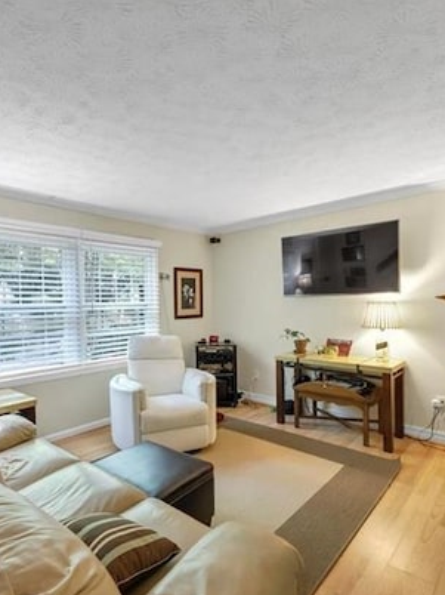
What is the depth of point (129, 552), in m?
1.052
